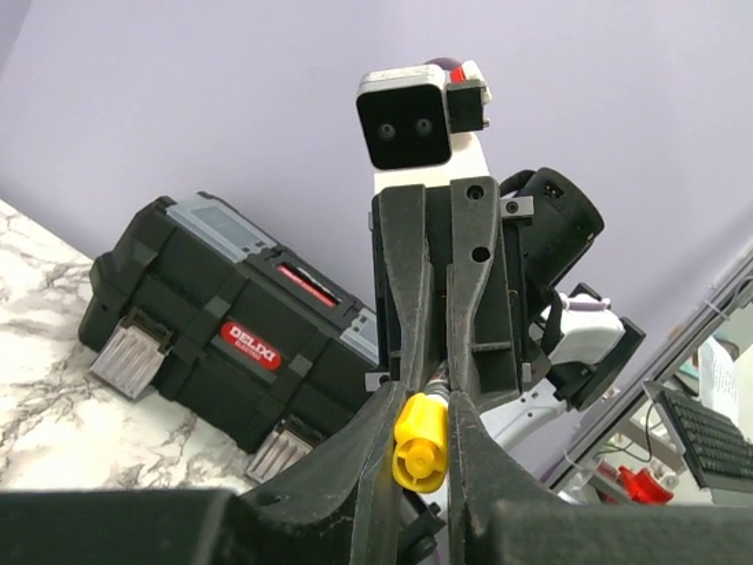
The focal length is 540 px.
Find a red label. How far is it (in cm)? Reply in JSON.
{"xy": [234, 333], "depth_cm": 64.2}
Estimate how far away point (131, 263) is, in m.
0.613
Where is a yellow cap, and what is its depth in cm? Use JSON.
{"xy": [422, 425], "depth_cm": 12.6}
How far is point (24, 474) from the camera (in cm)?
49.5
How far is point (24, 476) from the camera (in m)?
0.494
